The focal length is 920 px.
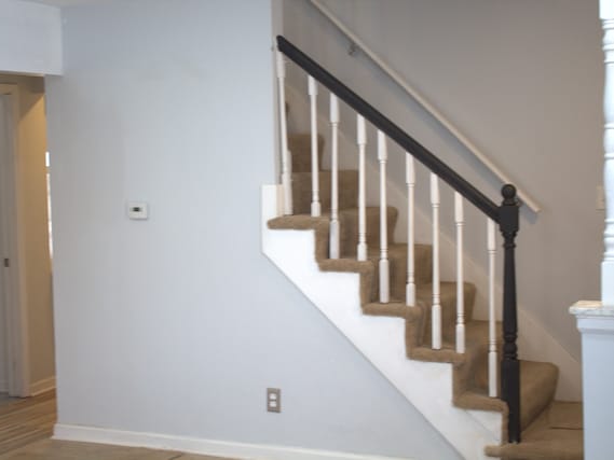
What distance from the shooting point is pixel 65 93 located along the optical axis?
488 cm

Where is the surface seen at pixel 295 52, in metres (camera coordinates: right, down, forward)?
(-0.05, -0.82, 4.25)

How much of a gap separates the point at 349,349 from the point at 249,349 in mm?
536

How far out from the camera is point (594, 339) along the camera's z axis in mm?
2962

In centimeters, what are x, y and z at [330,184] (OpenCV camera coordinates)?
(12, -24, 482)

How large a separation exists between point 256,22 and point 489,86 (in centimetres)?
127

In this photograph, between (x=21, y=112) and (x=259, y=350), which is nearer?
(x=259, y=350)

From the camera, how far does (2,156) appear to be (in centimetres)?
589

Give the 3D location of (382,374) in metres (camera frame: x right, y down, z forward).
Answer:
(0.34, 0.66, 4.18)

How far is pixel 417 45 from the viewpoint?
4.92m

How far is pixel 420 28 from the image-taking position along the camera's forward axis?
4.90m

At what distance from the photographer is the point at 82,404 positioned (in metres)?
4.93

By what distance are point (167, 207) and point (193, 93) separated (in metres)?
0.59

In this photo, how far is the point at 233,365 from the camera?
14.9 ft

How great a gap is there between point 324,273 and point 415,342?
1.74 ft

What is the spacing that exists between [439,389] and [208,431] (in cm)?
127

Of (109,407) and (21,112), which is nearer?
(109,407)

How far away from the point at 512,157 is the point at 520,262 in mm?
539

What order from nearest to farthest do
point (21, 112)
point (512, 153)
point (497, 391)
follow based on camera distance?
point (497, 391)
point (512, 153)
point (21, 112)

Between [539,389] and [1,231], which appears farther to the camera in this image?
[1,231]

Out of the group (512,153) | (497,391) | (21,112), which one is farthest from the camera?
(21,112)

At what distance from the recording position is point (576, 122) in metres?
4.56

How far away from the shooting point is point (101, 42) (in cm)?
476
